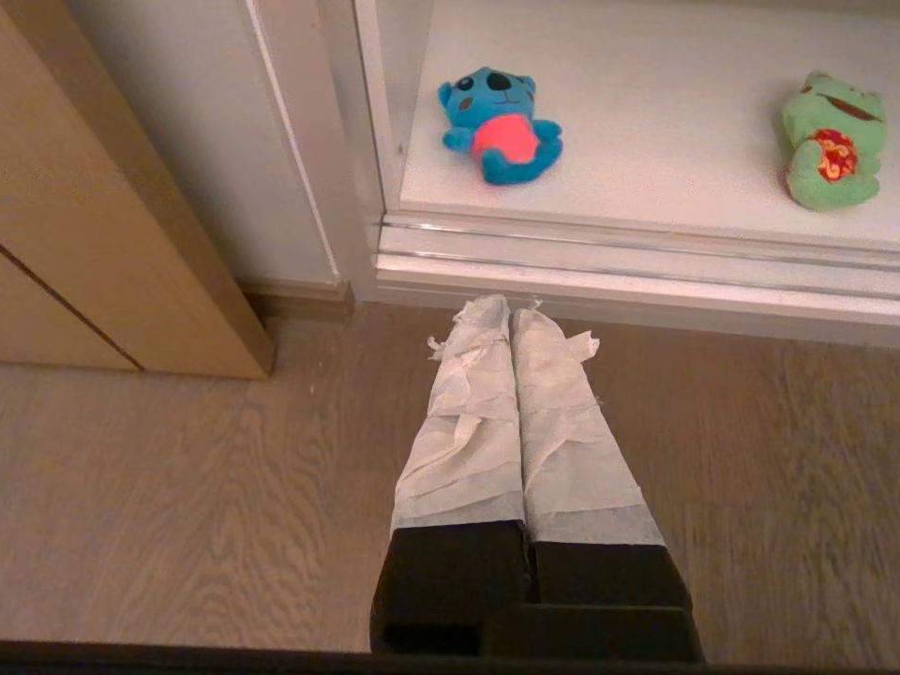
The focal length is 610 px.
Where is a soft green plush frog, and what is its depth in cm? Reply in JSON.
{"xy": [834, 115], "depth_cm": 76.0}
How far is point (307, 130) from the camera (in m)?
0.543
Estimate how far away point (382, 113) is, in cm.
67.2
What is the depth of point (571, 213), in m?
0.792
